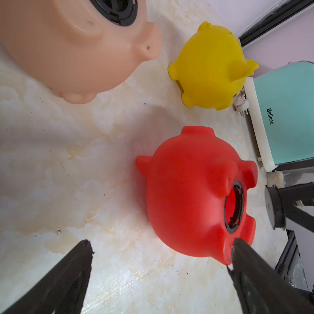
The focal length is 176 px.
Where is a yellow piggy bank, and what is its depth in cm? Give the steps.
Pixel: (208, 68)
Opposite edges: (181, 49), (240, 91)
Apparent size = √((240 − 181)² + (91 − 49)²) = 72 px
Real size ≈ 10.8 cm
Distance from the camera = focal length × real size ÷ apparent size = 176 × 10.8 ÷ 72 = 26.4 cm
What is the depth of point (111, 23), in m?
0.10
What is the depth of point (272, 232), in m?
0.50
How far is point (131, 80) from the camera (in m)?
0.23
